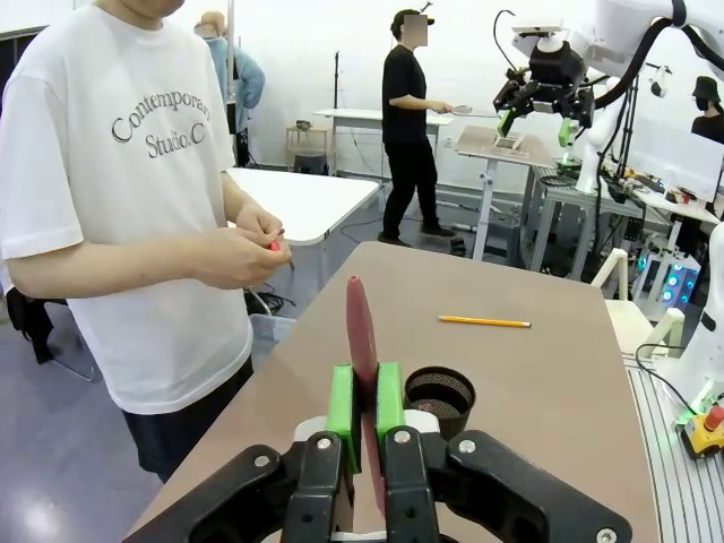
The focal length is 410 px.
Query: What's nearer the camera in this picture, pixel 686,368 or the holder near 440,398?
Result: holder near 440,398
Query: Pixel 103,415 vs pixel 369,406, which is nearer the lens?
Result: pixel 369,406
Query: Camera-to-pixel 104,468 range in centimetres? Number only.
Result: 130.3
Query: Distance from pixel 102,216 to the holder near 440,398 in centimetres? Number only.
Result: 47.0
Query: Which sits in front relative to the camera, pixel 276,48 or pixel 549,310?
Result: pixel 549,310
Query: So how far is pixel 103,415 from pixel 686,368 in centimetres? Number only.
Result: 211.2
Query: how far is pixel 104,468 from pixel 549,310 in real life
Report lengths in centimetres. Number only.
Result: 167.6
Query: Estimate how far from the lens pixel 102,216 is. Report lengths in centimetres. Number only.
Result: 41.1
